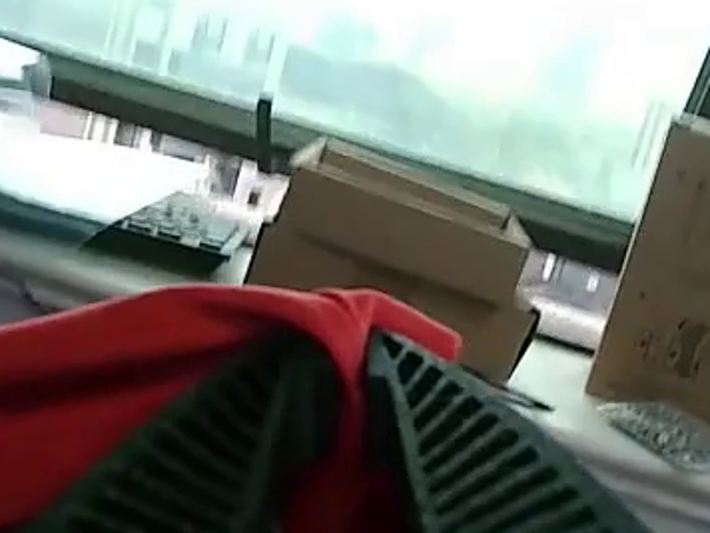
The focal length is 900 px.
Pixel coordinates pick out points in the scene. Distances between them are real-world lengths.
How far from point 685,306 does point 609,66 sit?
0.33m

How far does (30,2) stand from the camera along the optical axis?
3.011 ft

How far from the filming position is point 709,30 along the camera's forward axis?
80.0 centimetres

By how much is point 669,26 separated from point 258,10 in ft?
1.28

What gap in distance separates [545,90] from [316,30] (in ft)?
0.75

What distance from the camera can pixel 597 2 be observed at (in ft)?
2.67

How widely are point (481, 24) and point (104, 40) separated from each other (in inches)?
15.04

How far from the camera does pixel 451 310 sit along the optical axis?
1.844 feet

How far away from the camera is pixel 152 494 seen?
0.10 m

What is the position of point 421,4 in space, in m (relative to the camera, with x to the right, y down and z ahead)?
(0.063, -0.248, 0.843)

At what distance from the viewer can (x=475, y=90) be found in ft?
2.80

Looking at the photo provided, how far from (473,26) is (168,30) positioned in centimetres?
30.5

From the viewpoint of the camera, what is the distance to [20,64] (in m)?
0.74

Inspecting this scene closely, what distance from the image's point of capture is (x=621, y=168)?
0.84 m

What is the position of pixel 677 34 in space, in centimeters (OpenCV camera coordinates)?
(29.4, -21.1, 80.8)

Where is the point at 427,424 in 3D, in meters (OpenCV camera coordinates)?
(0.009, 0.019, 0.109)

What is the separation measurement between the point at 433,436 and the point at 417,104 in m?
0.78

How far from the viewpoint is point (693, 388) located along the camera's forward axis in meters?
0.57
